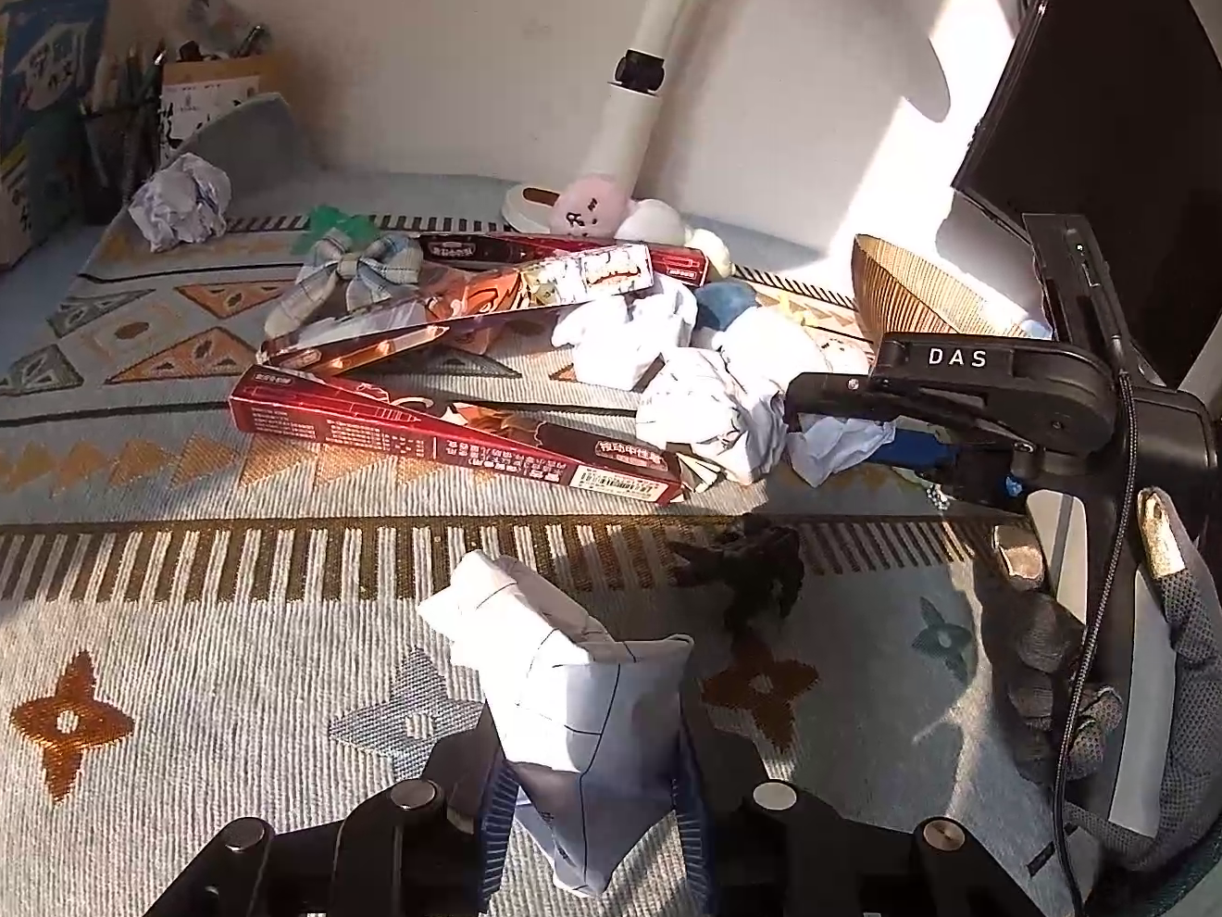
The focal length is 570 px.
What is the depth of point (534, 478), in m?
0.194
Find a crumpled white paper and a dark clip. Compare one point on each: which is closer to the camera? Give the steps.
Crumpled white paper: at (574, 710), depth ~ 8.9 cm
Dark clip: at (750, 562), depth ~ 19.5 cm
Compare the depths: 8.9 < 19.5
Closer: crumpled white paper
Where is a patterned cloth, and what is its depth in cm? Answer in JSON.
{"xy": [134, 627], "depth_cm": 11.8}
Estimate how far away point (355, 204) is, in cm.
32.4
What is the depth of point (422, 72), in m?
0.320
